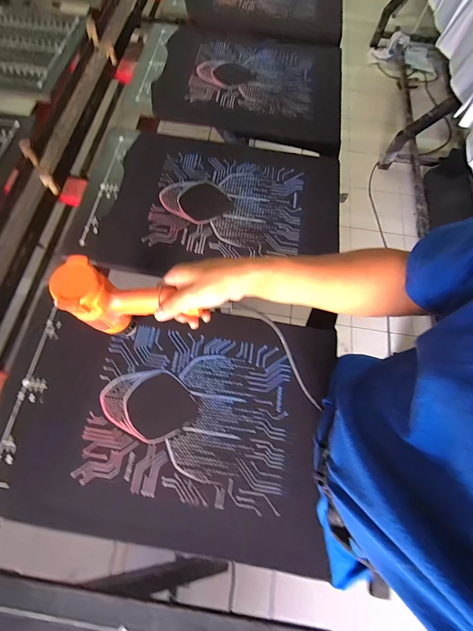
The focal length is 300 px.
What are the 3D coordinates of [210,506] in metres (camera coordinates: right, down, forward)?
(-0.045, 0.309, 0.489)

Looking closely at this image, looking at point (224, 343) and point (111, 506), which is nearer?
point (111, 506)

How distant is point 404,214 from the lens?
1.960 meters

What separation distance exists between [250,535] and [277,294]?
1.266ft

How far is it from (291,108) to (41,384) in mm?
961

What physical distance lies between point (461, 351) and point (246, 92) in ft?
3.054

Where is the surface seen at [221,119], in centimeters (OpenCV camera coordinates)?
(-4.6, -54.4, 84.4)

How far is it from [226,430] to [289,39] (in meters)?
1.296

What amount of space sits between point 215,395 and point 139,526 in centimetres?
23.1

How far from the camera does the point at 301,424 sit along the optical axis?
550mm

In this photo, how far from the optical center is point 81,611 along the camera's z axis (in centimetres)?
42.3

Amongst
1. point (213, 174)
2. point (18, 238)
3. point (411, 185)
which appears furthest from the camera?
point (411, 185)

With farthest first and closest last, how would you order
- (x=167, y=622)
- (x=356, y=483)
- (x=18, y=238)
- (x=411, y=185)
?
(x=411, y=185), (x=18, y=238), (x=167, y=622), (x=356, y=483)

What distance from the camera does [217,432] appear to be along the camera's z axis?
53.3 cm

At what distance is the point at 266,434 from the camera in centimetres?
53.8

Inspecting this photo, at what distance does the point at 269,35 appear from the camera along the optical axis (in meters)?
1.080

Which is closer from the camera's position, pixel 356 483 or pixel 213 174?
pixel 356 483

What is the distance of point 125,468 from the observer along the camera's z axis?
49.6 centimetres

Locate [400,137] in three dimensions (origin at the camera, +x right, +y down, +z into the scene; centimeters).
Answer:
(99.7, -108.9, 194.0)

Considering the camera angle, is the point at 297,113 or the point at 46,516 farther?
the point at 297,113

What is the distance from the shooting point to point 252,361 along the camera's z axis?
1.909 feet

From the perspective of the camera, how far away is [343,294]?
40.2cm

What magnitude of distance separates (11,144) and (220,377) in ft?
2.536
